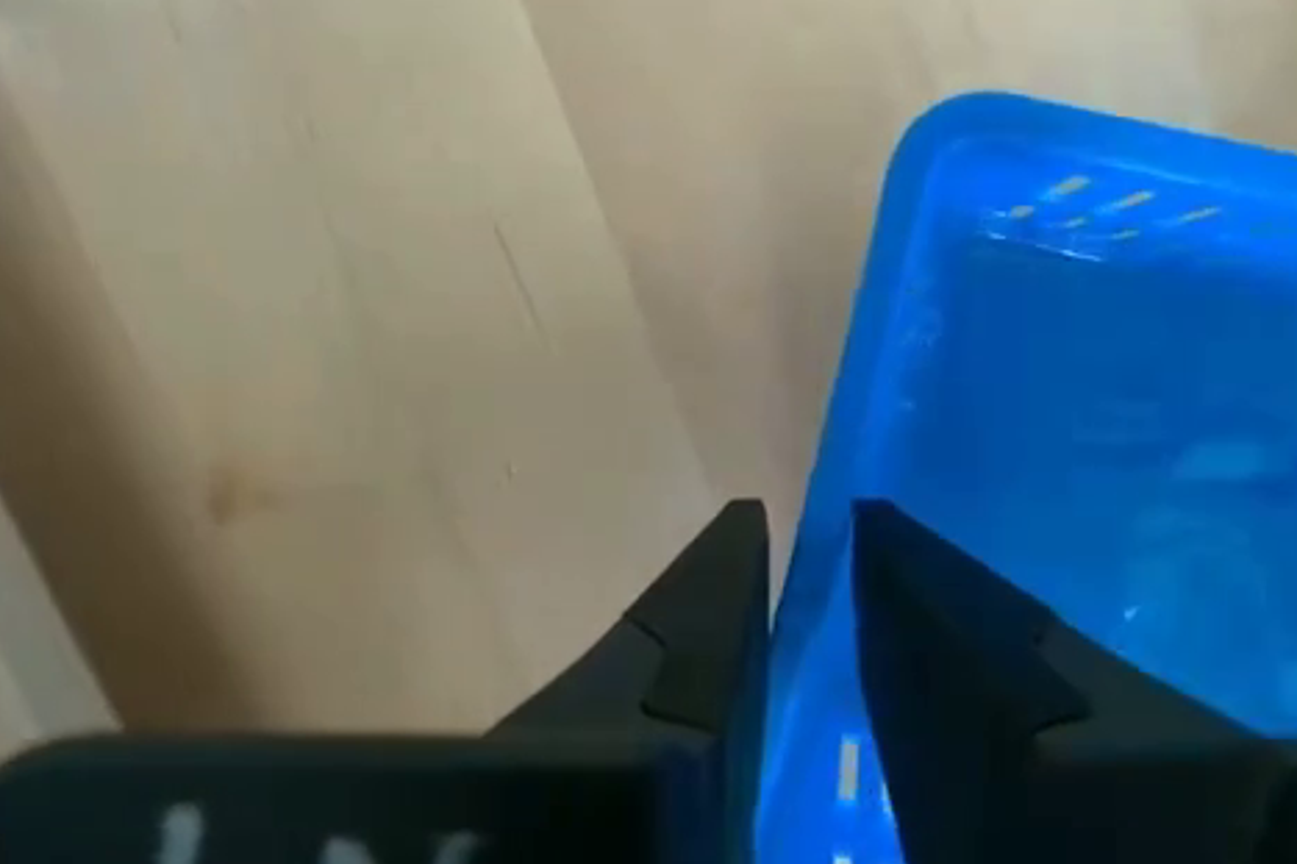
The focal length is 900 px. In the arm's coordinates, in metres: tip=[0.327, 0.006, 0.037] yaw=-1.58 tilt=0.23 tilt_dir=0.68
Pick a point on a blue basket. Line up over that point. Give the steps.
Blue basket: at (1220, 390)
Going straight down, the gripper lands at: (819, 460)
Gap right in the picture ≈ 0.057 m
Gap up in the picture ≈ 0.017 m
Picture right, in the arm's axes = (cos(yaw), sin(yaw)) = (cos(-1.58), sin(-1.58)) = (-0.009, -1.000)
Picture up, in the arm's axes = (-sin(yaw), cos(yaw)) = (1.000, -0.009)
Move = gap right * picture right + gap up * picture up = 0.057 * (-0.009, -1.000) + 0.017 * (1.000, -0.009) = (0.016, -0.057) m
Target = tip + move = (0.327, 0.006) + (0.016, -0.057) = (0.343, -0.051) m
Distance to move = sqrt(0.016^2 + (-0.057)^2) = 0.059 m
Lined up to begin with (within 0.02 m)? 0.059 >= 0.02, so no
